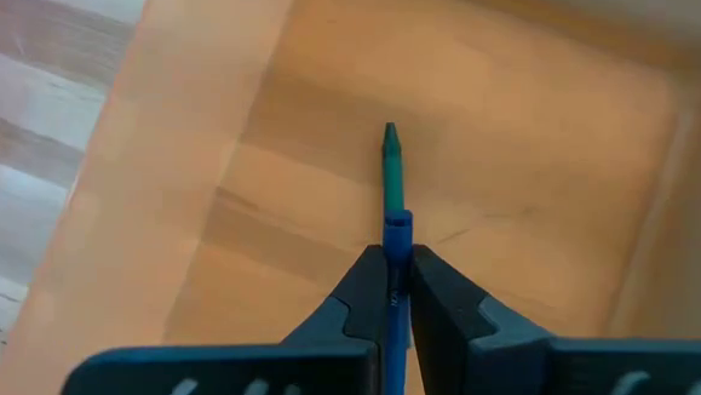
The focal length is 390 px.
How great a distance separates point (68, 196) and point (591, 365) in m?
0.196

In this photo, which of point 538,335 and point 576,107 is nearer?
point 538,335

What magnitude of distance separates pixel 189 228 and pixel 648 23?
20.9 cm

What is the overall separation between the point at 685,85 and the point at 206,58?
0.202 metres

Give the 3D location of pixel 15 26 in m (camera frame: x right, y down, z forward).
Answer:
(-0.146, -0.075, 0.175)

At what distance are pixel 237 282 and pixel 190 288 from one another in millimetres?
20

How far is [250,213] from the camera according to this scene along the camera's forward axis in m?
0.165

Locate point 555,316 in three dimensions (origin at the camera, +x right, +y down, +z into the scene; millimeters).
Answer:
(83, 49, 157)

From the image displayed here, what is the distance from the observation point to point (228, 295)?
0.164 m

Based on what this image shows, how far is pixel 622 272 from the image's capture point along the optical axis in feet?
0.512

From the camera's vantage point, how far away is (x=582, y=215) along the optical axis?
0.520 feet

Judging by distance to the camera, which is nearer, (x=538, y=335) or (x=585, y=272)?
(x=538, y=335)

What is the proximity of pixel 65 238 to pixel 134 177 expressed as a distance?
39mm

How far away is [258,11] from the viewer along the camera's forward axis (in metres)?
0.170

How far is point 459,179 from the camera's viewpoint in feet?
0.531

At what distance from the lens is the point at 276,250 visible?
0.164 m

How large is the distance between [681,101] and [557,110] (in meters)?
0.051

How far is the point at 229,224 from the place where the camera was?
0.165 meters

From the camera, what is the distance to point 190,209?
0.167m

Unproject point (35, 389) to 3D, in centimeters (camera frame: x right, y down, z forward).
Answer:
(-13.0, 7.9, 16.6)

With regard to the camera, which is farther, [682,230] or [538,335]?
[682,230]
